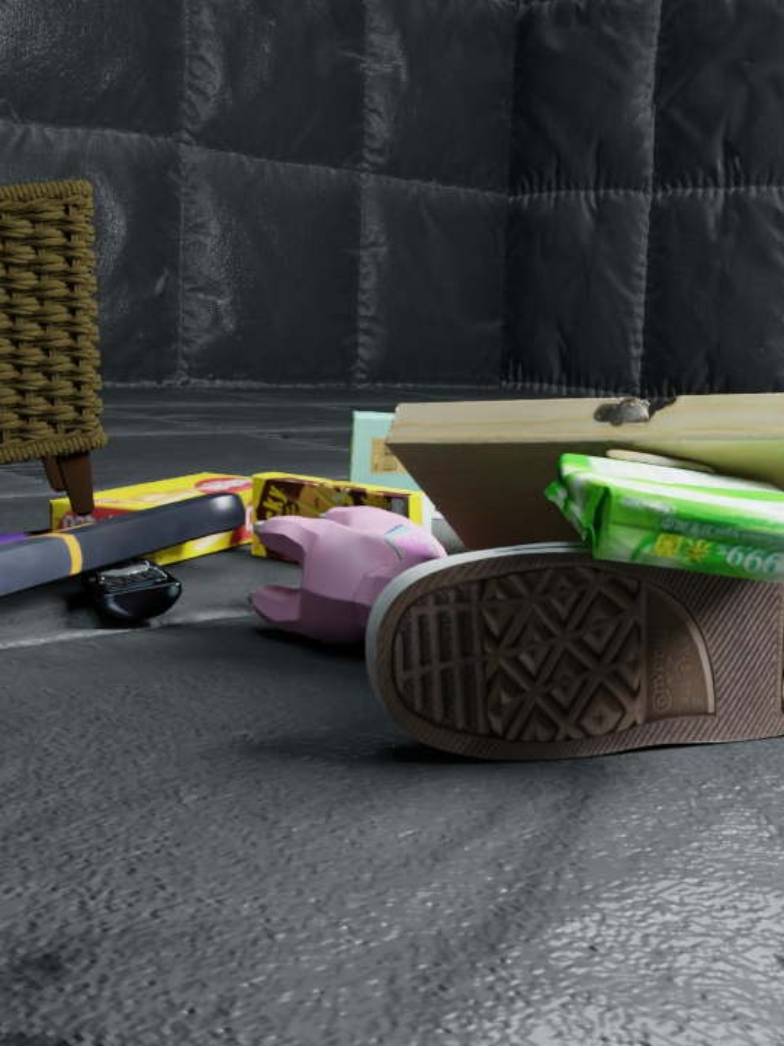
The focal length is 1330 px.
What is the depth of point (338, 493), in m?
0.939
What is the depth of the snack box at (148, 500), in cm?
101.5
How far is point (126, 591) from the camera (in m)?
0.794
